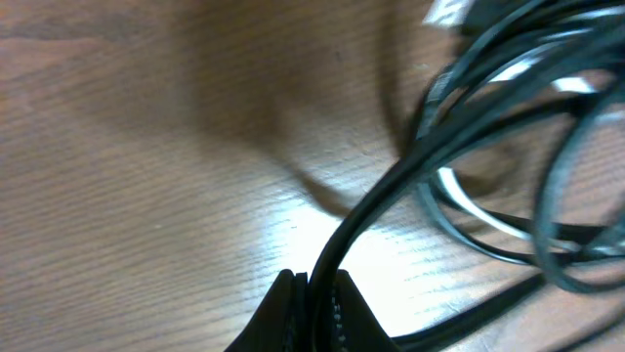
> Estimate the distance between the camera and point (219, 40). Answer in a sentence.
It's roughly 13.7 cm from the lens.
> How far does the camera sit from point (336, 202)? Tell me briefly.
15.7 cm from the camera.
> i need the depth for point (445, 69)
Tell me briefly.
Depth: 14.6 cm.
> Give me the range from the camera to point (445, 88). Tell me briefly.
Approximately 14.4 cm.
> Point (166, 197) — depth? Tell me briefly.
About 15.1 cm.
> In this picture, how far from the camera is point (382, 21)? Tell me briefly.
Approximately 14.0 cm.
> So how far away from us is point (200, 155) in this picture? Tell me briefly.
Estimated at 14.8 cm.
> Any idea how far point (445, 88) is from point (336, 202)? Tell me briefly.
About 7.3 cm apart.
